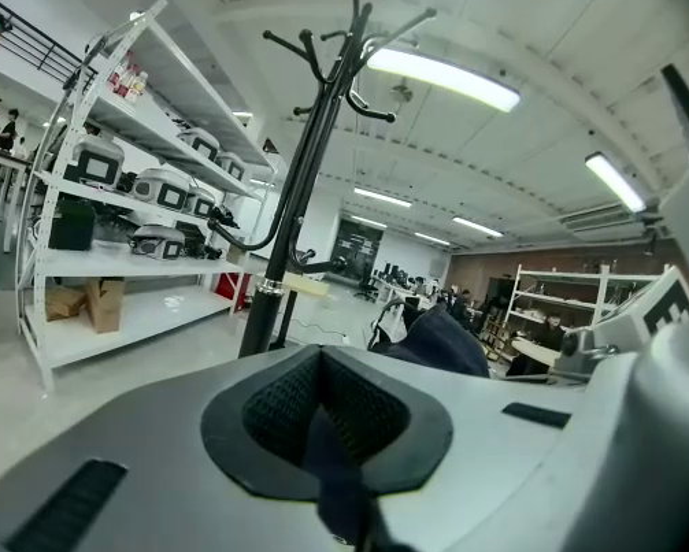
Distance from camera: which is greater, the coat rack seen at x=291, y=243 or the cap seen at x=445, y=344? The coat rack
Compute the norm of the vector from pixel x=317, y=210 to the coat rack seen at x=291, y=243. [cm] About 512.1 cm
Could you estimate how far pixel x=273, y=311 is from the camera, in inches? About 13.7 in
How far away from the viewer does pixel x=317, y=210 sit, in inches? About 201.9 in
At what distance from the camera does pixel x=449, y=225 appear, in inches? About 192.3 in
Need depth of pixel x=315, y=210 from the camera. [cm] About 513.0 cm
